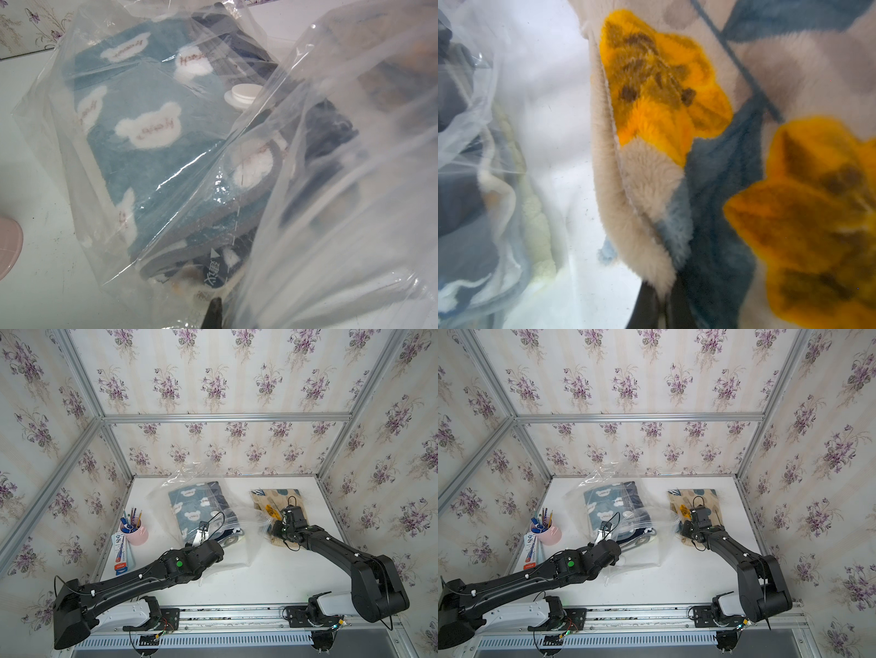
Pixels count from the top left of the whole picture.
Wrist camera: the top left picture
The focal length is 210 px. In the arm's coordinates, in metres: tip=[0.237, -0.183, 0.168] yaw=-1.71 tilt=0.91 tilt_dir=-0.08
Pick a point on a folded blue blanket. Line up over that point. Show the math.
Folded blue blanket: at (144, 131)
Spot straight below the gripper: (242, 300)
Gap right in the image ≈ -0.090 m
Gap up in the image ≈ 0.140 m
Image right, in the arm's axes = (cos(yaw), sin(yaw)) = (cos(-1.71), sin(-1.71)) = (-0.139, -0.990)
Image up, in the arm's axes = (-sin(yaw), cos(yaw)) = (0.990, -0.139)
Move = gap right × image right + gap up × image up = -0.090 × (-0.139, -0.990) + 0.140 × (0.990, -0.139) = (0.151, 0.070) m
New position = tip + move = (0.237, -0.183) + (0.151, 0.070) = (0.388, -0.113) m
Length of the move = √(0.151² + 0.070²) = 0.166 m
Lined up before the move (within 0.02 m)? 0.166 ≥ 0.02, so no
